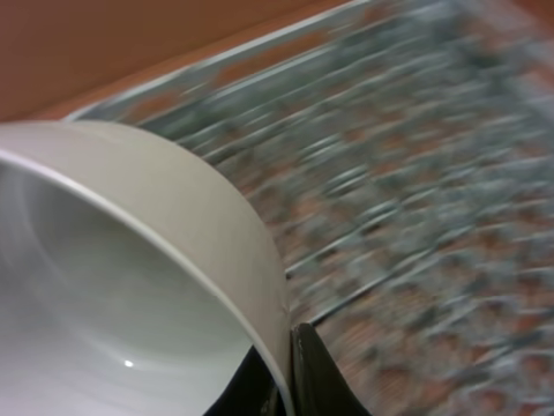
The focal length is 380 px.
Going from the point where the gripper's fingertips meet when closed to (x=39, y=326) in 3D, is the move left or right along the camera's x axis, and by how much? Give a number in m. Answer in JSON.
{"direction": "left", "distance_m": 0.081}

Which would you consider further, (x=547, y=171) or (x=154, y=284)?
(x=547, y=171)

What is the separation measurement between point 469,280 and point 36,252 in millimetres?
333

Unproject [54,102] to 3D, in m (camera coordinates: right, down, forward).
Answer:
(-0.294, -0.140, 0.501)

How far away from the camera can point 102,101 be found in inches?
15.05

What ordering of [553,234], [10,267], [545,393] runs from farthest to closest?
1. [553,234]
2. [545,393]
3. [10,267]

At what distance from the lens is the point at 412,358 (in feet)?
1.01

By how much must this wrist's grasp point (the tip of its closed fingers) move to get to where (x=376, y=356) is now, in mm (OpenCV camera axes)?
(81, 90, 217)

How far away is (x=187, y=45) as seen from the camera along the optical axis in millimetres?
535

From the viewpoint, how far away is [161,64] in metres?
0.54

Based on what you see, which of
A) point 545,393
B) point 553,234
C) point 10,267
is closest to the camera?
point 10,267

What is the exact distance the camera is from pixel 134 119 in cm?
39.3

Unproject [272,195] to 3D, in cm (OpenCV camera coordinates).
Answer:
(-0.4, -1.2, 38.5)

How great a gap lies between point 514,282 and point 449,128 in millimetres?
172

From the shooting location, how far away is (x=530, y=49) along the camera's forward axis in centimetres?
38.1

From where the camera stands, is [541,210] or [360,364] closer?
[360,364]

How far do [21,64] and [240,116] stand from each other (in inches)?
10.56

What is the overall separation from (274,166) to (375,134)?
0.12 meters

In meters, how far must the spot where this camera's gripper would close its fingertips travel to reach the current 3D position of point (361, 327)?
0.25

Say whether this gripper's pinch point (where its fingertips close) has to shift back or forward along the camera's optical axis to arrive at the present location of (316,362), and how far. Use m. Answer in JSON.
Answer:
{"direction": "back", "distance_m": 0.024}

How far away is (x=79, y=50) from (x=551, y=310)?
58.1cm

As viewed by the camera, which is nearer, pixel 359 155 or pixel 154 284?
pixel 154 284

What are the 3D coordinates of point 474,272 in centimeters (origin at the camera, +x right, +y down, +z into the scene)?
(18.2, 5.9, 33.7)

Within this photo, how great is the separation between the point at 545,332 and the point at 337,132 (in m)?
0.27

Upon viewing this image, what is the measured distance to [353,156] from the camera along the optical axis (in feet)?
1.31

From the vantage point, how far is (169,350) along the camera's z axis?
0.434 ft

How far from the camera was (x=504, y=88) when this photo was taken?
1.354 ft
